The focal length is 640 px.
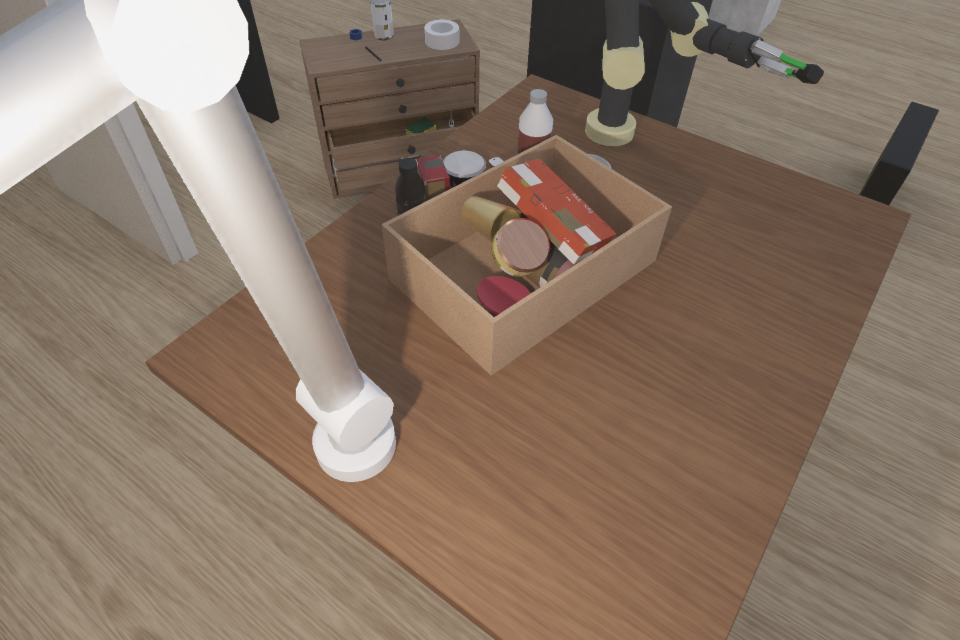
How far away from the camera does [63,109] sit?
356 millimetres

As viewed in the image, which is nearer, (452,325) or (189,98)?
(189,98)

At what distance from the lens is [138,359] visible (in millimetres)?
1892

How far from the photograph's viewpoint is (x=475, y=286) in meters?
1.063

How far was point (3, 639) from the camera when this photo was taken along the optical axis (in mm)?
1395

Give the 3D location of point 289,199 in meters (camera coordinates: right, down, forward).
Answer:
(-0.708, -0.448, 2.383)

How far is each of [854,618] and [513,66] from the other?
8.409 feet

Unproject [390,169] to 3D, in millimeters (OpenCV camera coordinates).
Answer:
(-313, -526, 2242)

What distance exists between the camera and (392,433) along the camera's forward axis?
84.6cm

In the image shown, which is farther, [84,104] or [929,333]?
[929,333]

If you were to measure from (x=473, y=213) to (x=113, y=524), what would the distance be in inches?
48.74

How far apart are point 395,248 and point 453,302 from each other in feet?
0.465

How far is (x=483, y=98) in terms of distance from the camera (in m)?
2.860

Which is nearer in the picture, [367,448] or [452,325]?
[367,448]

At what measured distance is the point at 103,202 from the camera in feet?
7.142

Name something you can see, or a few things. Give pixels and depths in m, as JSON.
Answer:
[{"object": "coaster", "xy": [500, 293], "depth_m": 1.004}, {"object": "box", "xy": [555, 209], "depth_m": 0.976}]

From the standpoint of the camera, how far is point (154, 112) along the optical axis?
41.0 cm

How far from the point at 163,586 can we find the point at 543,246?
3.956ft
